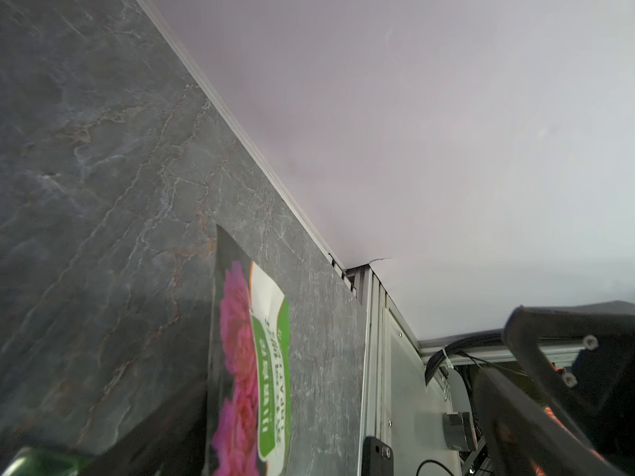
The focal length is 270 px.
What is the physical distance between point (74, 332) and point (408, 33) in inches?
11.19

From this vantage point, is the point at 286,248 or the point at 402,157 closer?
the point at 286,248

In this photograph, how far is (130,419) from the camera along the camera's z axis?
132 mm

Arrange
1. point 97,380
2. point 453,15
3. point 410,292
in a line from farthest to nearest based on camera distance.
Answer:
point 410,292 → point 453,15 → point 97,380

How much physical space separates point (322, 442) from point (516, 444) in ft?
0.681

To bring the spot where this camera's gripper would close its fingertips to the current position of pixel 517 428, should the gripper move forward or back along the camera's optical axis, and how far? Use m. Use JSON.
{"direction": "back", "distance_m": 0.026}

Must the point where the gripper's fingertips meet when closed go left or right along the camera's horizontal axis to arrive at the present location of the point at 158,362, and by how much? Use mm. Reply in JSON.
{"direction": "left", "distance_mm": 90}

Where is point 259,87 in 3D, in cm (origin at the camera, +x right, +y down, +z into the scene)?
(-5.4, -13.5, 26.0)

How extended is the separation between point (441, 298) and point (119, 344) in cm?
46.6

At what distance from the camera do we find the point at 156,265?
0.159 metres

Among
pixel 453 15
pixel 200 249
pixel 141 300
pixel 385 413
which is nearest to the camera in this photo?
pixel 141 300

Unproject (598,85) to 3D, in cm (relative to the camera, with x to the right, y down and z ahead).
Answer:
(25.3, -12.8, 21.5)

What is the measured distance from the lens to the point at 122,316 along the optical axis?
140 mm

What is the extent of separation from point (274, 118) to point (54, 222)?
0.201 metres

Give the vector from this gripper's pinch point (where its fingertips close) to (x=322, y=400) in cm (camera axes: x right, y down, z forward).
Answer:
(-0.4, 9.2, 15.6)

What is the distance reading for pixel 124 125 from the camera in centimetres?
16.2

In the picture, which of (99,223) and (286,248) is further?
(286,248)

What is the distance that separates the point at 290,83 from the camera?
0.839 feet

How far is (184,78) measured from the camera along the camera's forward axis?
0.208m

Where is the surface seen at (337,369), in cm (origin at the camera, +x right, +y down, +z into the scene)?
(2.3, 13.2, 28.7)

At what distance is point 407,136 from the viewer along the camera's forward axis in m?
0.277

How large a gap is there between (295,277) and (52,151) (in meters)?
0.180

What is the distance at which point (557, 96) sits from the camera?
0.228 metres

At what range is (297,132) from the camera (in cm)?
28.8

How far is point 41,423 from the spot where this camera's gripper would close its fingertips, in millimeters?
113

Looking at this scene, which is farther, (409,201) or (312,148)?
(409,201)
